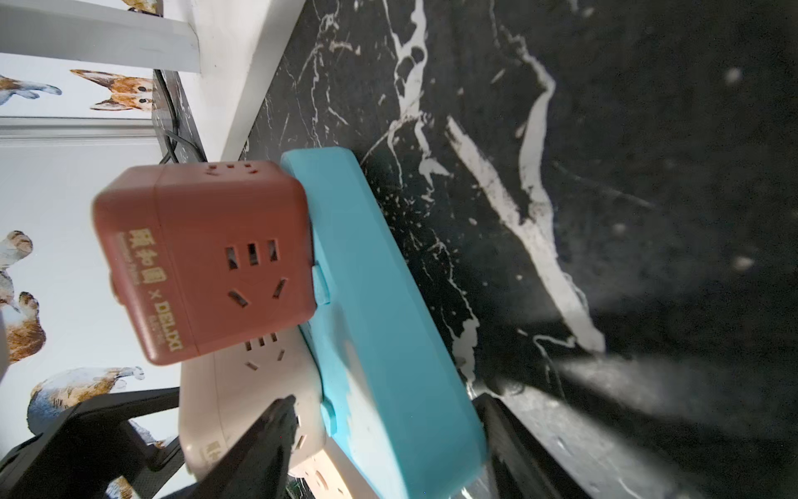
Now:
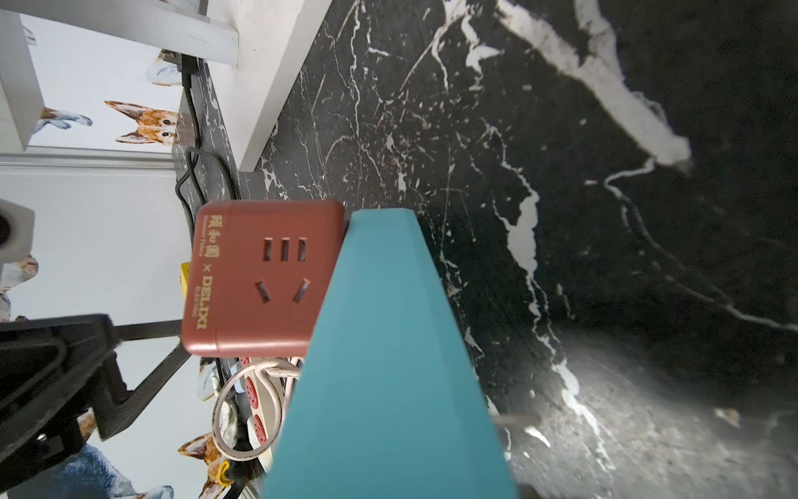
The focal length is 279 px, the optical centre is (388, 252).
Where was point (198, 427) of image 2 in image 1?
hidden
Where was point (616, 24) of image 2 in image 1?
[554, 202]
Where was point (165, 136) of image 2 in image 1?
[142, 103]
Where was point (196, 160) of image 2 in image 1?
[175, 144]
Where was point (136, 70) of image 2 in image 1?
hidden
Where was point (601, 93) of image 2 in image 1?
[536, 259]
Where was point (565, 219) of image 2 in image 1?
[500, 352]
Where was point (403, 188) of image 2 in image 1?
hidden
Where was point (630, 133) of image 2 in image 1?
[557, 307]
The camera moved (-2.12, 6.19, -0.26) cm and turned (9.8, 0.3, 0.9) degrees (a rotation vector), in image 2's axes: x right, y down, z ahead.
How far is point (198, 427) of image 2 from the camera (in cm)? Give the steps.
Same point in image 1: hidden, so can't triangulate
Estimated depth ≈ 65.4 cm
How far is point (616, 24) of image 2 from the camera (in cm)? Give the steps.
Same point in image 1: (554, 202)
Lens distortion: small, but non-square pixels can throw off triangulation
Estimated depth ≈ 8.2 cm
